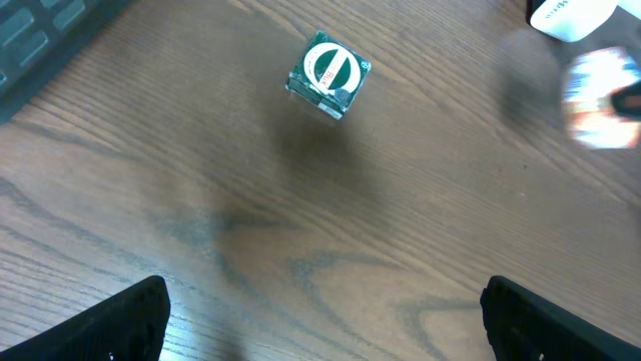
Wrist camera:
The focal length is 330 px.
- What is the depth value of the spot at (8, 203) in mm? Use a full sentence.
- The camera's distance to the spot at (8, 203) comes out to 229 mm.
- What depth does the camera see the spot at (448, 288) at in mm? Use a full sentence.
- The distance from the camera to the spot at (448, 288) is 316 mm.
- From the camera, how far is the spot at (471, 344) in mm? Use a full sentence.
- The distance between the lens and the spot at (471, 344) is 308 mm.
- Give the depth of the spot at (212, 205) relative to the camera. (Unit: mm) Use a full sentence.
- The estimated depth of the spot at (212, 205) from the camera is 270 mm.
